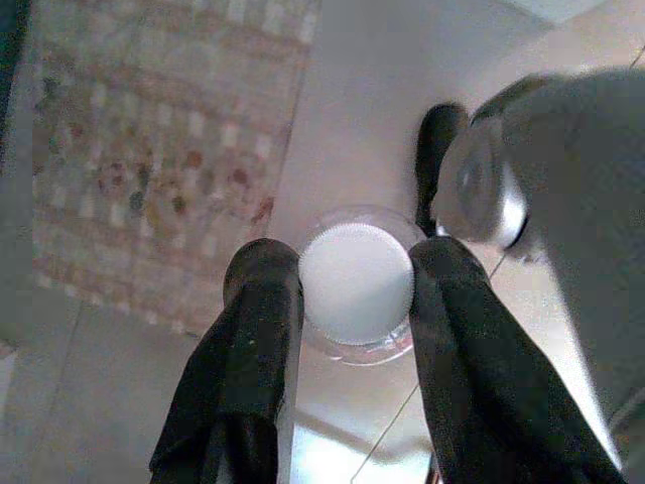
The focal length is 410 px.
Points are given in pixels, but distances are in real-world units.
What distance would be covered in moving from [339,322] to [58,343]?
2.823 ft

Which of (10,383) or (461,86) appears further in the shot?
(10,383)

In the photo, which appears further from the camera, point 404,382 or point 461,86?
point 404,382

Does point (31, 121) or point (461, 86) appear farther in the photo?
point (31, 121)

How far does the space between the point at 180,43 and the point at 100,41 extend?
0.412 feet

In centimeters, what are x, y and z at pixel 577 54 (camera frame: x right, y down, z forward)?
(31.8, -23.1, 50.7)

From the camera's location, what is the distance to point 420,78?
545 mm

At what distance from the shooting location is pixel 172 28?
0.573m

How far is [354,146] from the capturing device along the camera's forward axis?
0.583 meters

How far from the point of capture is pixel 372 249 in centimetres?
9.2

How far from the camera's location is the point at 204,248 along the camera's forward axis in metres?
0.663

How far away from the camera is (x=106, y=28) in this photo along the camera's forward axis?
587mm

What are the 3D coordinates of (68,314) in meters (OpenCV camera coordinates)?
(-0.471, 0.138, 0.741)

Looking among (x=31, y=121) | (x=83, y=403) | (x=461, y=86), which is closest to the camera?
(x=461, y=86)

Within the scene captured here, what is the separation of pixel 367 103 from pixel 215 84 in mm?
221

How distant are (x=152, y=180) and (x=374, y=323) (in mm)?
628

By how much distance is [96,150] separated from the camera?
2.110 ft

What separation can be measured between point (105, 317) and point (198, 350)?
771mm

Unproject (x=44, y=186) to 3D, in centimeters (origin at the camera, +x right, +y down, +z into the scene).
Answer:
(-46.5, -8.8, 67.2)

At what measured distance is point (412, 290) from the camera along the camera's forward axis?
93 mm

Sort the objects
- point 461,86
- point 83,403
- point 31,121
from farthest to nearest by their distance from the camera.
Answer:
point 83,403
point 31,121
point 461,86

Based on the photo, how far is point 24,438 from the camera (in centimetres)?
85.9

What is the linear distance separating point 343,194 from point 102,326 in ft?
1.657
